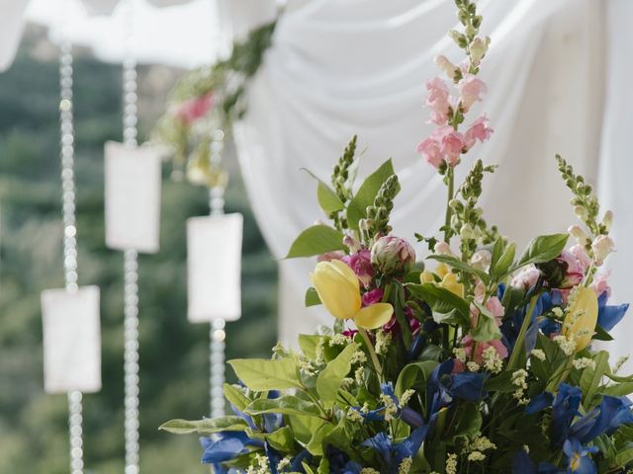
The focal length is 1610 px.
the blank white tag at (x=133, y=197) grasp width: 8 centimetres
size winner the blank white tag at (x=133, y=197) or the yellow flower at (x=347, y=295): the blank white tag
